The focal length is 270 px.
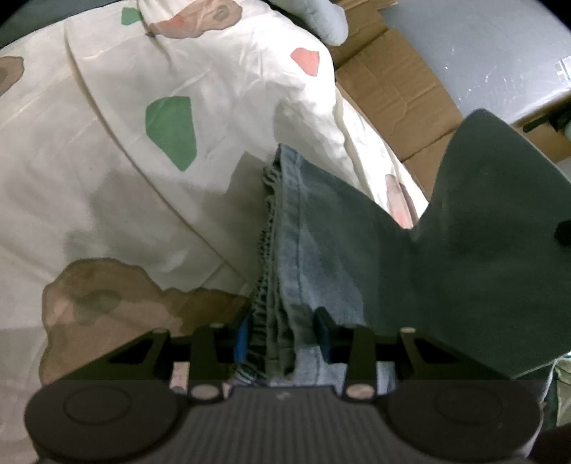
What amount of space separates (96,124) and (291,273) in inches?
7.41

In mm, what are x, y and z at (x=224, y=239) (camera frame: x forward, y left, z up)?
(204, 46, 9)

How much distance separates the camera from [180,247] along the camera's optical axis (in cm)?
18.1

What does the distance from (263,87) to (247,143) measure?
0.102 m

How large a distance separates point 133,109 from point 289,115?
0.611 ft

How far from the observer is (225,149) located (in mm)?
229

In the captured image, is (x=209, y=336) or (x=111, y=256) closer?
(x=209, y=336)

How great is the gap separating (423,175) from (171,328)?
23.92 inches

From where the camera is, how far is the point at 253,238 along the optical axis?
22.0 centimetres

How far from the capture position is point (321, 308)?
0.138 meters

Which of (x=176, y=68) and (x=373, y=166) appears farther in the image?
(x=373, y=166)

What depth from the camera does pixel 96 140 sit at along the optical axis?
154mm

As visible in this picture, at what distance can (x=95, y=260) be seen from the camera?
0.462 ft

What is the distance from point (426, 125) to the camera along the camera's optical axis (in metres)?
0.474

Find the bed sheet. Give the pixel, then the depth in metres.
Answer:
[106, 178], 0.156 metres

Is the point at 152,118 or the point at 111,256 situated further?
the point at 152,118

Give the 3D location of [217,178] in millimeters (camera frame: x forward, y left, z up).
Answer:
(216, 55, 61)

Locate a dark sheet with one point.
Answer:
(481, 250)

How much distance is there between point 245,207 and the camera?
8.88 inches
